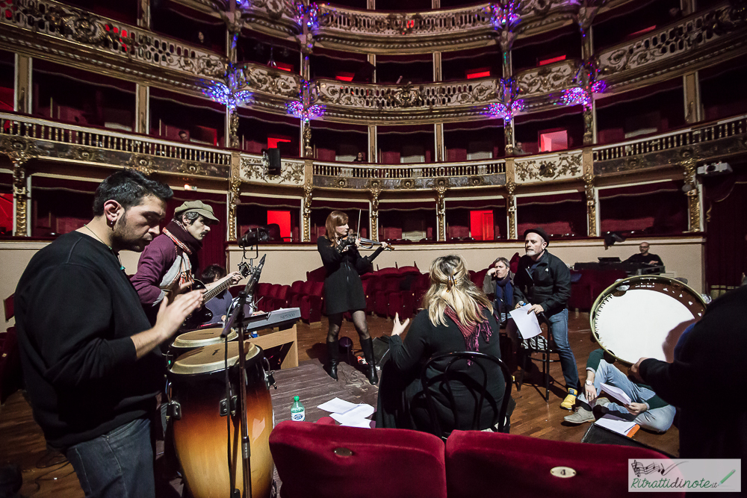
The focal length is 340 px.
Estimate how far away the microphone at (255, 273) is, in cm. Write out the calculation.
Opposite edges: (265, 256), (245, 296)
Real size across the view ~ 19.8 cm
Size in the image = sqrt((265 - 245)**2 + (296 - 256)**2) = 45 px
Depth = focal length * real size / size in the image = 340 * 19.8 / 45 = 149.6 cm
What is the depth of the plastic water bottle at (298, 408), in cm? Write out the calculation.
Opposite edges: (297, 396), (297, 421)
Real size across the view ~ 19.1 cm
Size in the image = 421 - 396 = 25 px
Depth = focal length * real size / size in the image = 340 * 19.1 / 25 = 259.8 cm
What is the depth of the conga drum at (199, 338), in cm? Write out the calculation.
Opposite edges: (170, 347), (236, 332)
Real size across the view ~ 38.2 cm
Size in the image = sqrt((236 - 170)**2 + (347 - 332)**2) = 68 px
Depth = focal length * real size / size in the image = 340 * 38.2 / 68 = 191.0 cm
